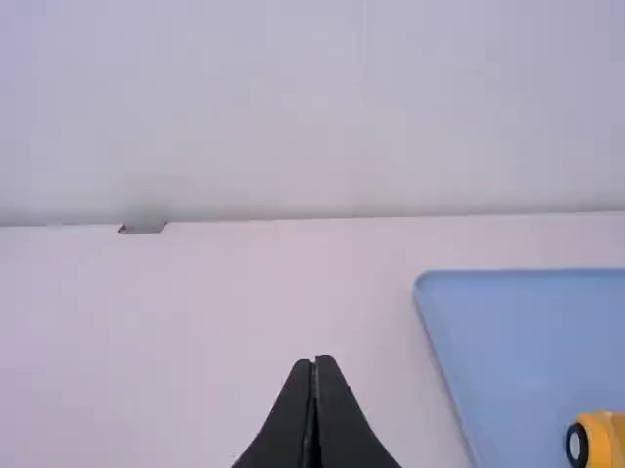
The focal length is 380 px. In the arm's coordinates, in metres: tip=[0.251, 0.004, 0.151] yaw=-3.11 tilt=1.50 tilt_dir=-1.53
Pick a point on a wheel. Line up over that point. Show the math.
Wheel: at (577, 447)
Spot straight below the gripper: below the image
Gap right in the image ≈ 0.179 m
Gap up in the image ≈ 0.092 m
Image right, in the arm's axes = (cos(yaw), sin(yaw)) = (cos(-3.11), sin(-3.11)) = (-1.000, -0.032)
Image up, in the arm's axes = (-sin(yaw), cos(yaw)) = (0.032, -1.000)
Move = gap right × image right + gap up × image up = 0.179 × (-1.000, -0.032) + 0.092 × (0.032, -1.000) = (-0.176, -0.098) m
New position = tip + move = (0.251, 0.004) + (-0.176, -0.098) = (0.075, -0.094) m
Length of the move = √((-0.176)² + (-0.098)²) = 0.201 m
Lined up to begin with (within 0.02 m)? 0.201 ≥ 0.02, so no
